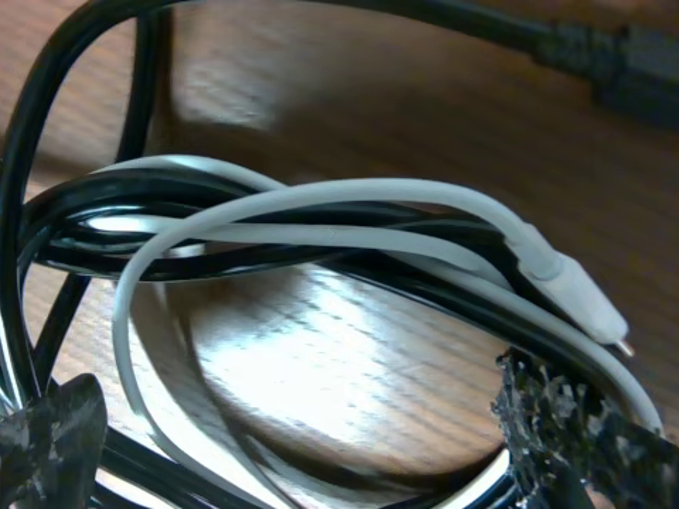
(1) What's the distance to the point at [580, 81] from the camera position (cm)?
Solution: 7.7
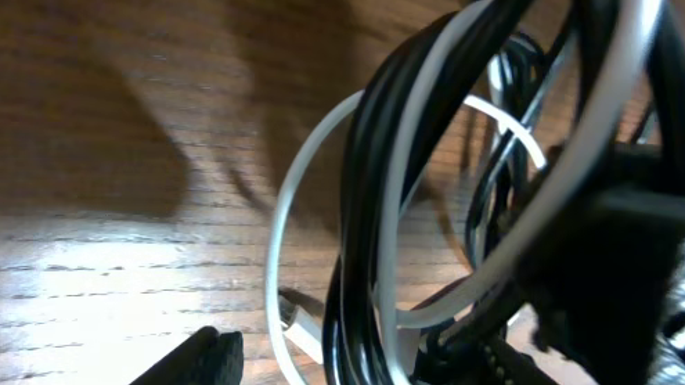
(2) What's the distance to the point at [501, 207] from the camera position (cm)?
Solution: 15.5
